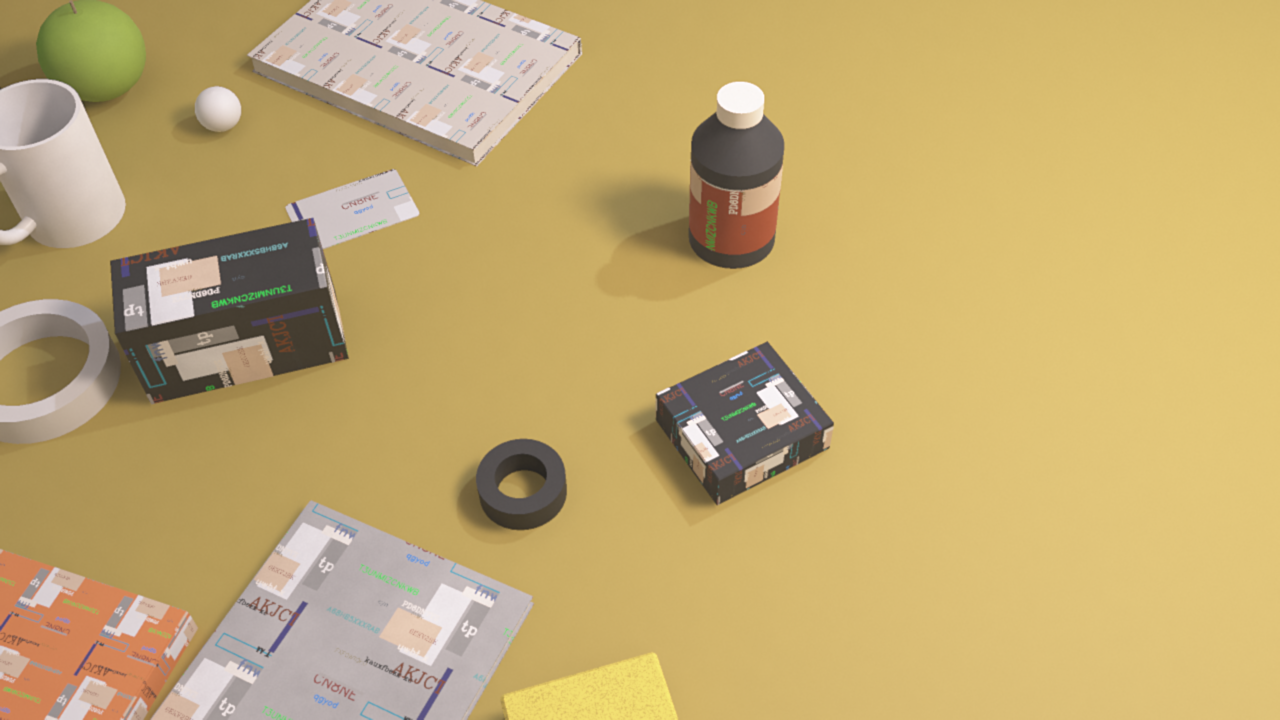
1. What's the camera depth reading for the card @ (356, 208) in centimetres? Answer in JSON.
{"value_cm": 96.6}
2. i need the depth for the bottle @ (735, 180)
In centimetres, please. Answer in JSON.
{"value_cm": 85.9}
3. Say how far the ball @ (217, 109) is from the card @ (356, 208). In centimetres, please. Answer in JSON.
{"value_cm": 13.8}
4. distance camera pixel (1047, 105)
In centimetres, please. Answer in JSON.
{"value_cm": 102.8}
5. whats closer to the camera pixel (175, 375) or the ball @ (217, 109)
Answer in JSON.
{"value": "pixel (175, 375)"}
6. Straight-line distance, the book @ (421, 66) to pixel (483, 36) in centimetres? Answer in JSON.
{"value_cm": 5.9}
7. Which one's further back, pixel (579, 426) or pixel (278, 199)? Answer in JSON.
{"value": "pixel (278, 199)"}
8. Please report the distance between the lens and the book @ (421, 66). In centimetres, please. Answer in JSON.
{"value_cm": 103.8}
